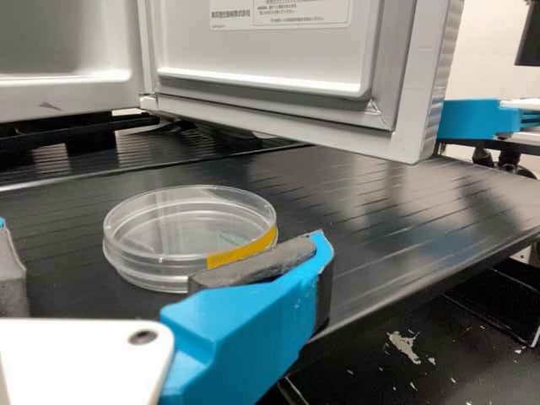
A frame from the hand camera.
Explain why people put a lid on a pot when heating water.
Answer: A lid traps heat and steam, so the water boils sooner and uses less energy.
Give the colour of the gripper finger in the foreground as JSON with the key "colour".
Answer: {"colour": "blue"}
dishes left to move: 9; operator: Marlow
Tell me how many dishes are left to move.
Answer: 9 dishes
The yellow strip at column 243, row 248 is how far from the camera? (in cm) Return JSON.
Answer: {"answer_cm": 18}
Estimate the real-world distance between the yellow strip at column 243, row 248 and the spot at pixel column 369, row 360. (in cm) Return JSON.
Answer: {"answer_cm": 21}
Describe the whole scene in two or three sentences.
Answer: A clear, shallow round dish sits on a black surface marked with parallel lines, with a gripper finger close beside it. Behind it, a pale appliance stands with its door swung open. Another finger-like part is visible at the right edge, near the door.
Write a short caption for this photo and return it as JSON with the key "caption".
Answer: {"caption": "A clear round dish on a dark surface beside an open appliance door"}
